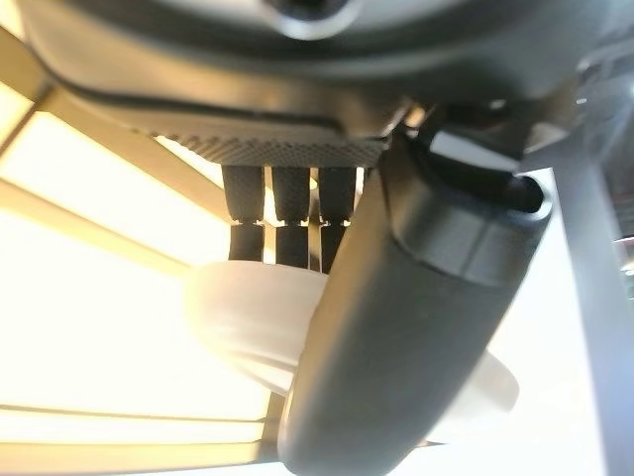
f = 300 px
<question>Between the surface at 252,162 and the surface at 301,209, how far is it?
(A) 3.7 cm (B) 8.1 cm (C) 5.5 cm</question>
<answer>(C)</answer>
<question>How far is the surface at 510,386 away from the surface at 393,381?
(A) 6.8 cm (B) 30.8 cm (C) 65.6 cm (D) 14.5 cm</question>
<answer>(A)</answer>
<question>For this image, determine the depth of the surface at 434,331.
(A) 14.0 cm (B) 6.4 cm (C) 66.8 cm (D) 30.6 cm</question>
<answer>(B)</answer>
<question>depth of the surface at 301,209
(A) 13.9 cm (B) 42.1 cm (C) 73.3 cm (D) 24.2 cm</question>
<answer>(A)</answer>
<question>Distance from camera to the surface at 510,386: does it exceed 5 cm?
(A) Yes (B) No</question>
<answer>(A)</answer>
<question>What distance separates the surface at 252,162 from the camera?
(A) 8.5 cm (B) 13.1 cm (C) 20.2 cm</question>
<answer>(A)</answer>
